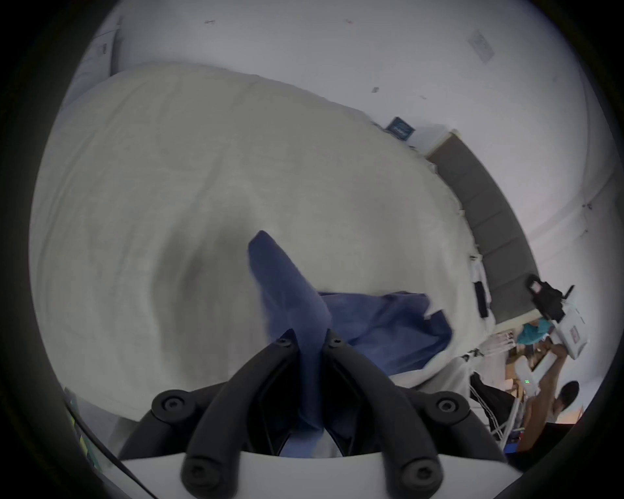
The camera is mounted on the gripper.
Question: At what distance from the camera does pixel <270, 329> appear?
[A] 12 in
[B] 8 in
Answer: [B] 8 in

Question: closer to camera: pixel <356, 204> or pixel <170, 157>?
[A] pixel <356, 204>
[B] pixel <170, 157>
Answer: [B] pixel <170, 157>

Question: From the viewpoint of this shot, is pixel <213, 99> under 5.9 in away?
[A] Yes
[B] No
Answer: [B] No

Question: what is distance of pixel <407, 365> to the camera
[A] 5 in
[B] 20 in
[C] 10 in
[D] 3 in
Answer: [C] 10 in

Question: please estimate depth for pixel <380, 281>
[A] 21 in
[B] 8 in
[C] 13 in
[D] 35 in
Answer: [C] 13 in

